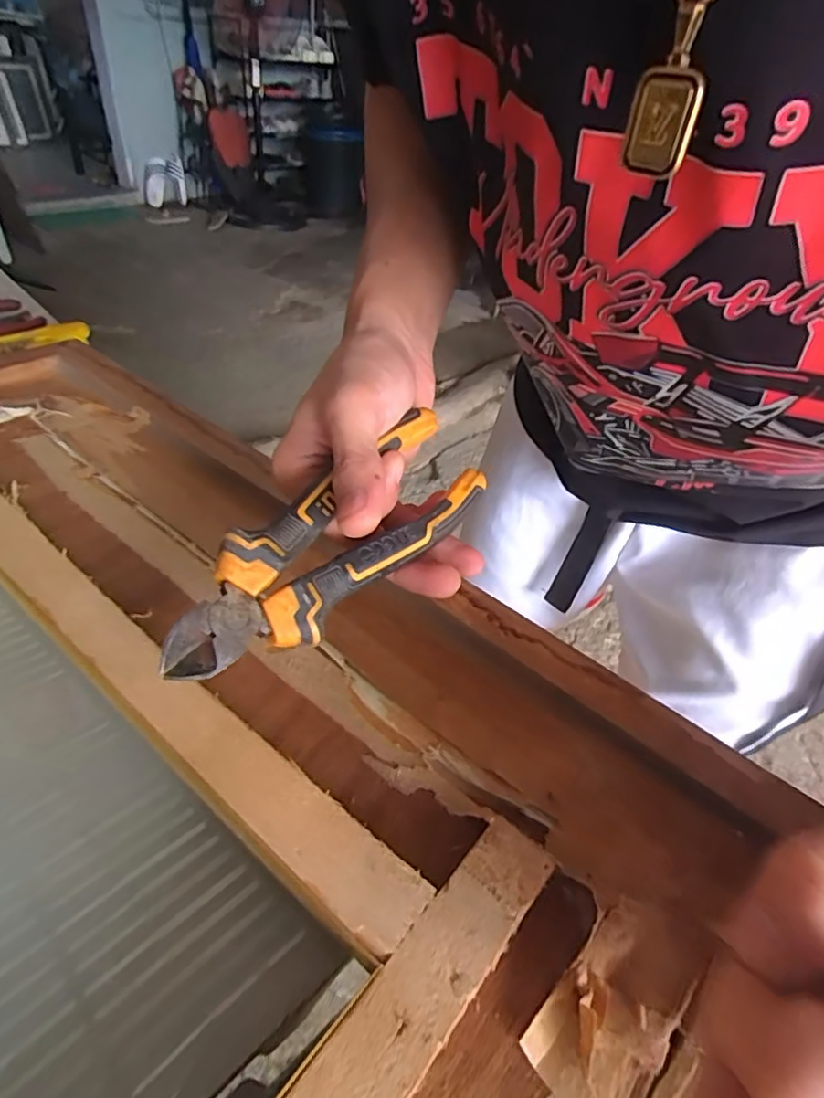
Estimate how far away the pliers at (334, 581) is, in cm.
22.8
